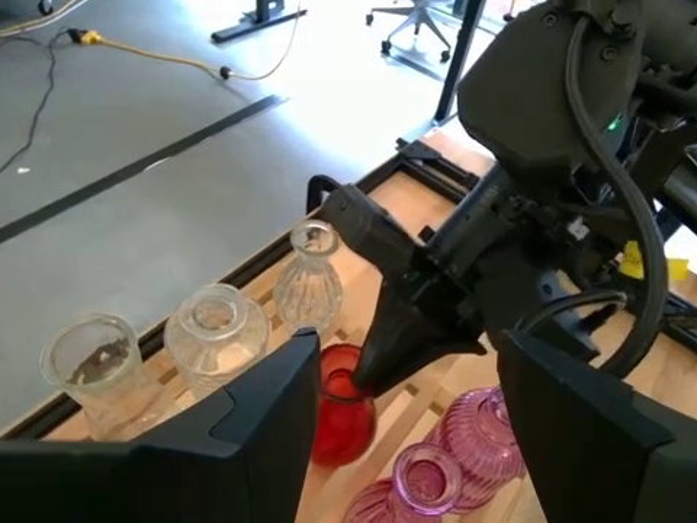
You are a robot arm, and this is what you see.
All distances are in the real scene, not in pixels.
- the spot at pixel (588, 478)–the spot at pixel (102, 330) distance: 27 cm
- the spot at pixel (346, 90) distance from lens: 272 cm
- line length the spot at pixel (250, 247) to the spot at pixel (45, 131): 118 cm
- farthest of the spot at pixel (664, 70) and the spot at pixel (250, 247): the spot at pixel (250, 247)
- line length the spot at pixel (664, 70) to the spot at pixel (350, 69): 287 cm
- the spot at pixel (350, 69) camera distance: 288 cm
